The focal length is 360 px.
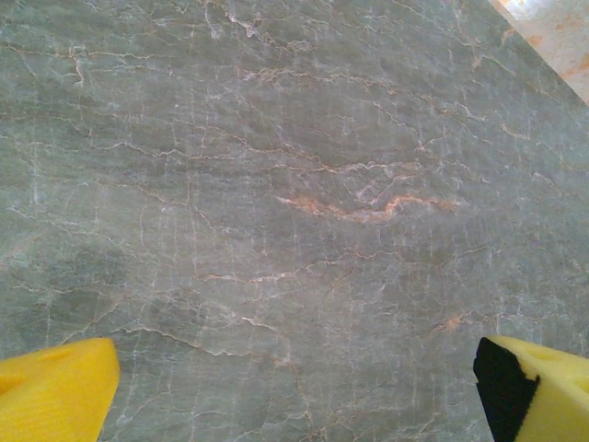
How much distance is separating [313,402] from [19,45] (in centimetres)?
25.9

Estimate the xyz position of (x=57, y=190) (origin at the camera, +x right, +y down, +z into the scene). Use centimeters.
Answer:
(-11.7, -1.6, 18.0)

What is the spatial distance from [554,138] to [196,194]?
1.402ft

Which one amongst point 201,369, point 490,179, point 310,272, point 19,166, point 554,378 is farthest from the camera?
point 490,179

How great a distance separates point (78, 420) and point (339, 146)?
229 millimetres

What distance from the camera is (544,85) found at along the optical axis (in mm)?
424

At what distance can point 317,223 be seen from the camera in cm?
25.0

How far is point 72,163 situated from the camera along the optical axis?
0.18 metres

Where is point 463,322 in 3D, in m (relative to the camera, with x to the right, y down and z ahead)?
(0.148, 0.086, 0.307)

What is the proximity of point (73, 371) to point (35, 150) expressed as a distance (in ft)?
0.49

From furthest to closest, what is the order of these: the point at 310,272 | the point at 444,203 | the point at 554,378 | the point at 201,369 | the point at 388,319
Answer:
the point at 444,203, the point at 388,319, the point at 310,272, the point at 201,369, the point at 554,378

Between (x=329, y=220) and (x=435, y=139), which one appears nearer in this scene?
(x=329, y=220)

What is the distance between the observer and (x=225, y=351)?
0.687 ft

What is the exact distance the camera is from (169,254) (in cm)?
20.2

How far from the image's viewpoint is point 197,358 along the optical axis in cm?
20.2

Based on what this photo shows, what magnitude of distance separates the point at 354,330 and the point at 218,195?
0.434 feet

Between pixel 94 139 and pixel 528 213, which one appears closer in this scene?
pixel 94 139

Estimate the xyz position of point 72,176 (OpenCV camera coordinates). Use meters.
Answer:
(-0.111, -0.023, 0.184)

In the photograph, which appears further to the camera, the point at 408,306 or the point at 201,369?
the point at 408,306

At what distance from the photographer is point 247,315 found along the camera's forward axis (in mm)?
218

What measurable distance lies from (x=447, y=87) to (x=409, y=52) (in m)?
0.05

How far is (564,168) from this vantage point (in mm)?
421

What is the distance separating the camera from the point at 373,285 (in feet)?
0.87
